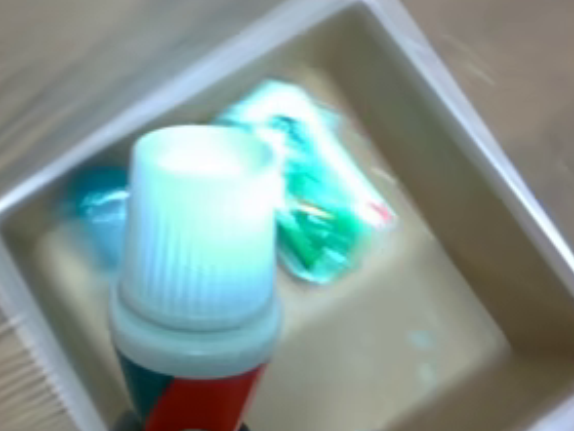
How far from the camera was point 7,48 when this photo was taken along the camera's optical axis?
350 millimetres

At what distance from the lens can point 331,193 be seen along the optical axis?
1.089 ft

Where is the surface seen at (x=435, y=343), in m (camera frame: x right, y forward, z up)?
(0.075, 0.363, -0.066)

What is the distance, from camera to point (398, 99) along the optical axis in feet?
0.98

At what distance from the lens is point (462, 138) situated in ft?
0.90

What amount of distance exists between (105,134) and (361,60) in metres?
0.12

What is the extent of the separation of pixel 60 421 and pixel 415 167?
22.0 centimetres

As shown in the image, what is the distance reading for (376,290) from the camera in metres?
0.36

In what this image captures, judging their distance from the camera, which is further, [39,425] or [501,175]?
[39,425]

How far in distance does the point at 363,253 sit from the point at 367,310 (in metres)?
0.03

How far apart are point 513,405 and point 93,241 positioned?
21.1 centimetres

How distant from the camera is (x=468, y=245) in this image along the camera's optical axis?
0.34 metres

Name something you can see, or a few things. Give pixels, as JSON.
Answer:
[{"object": "bottle", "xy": [89, 208]}]

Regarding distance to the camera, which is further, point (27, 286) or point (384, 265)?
point (384, 265)

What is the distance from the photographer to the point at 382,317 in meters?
0.36

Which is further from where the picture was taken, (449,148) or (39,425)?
(39,425)

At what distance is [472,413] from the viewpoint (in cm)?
31.7

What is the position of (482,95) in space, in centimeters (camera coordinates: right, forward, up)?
(10.4, 38.3, 6.5)
